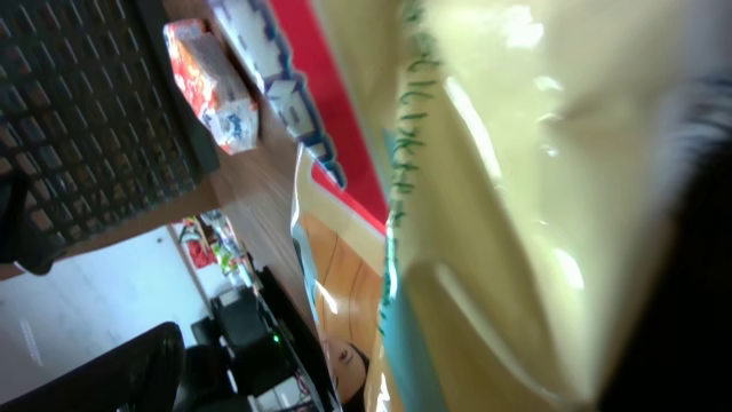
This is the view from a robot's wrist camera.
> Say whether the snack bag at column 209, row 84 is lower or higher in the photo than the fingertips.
Higher
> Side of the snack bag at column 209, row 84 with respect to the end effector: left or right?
Left
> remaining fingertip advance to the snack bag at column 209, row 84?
18 cm
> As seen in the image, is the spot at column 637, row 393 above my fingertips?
No
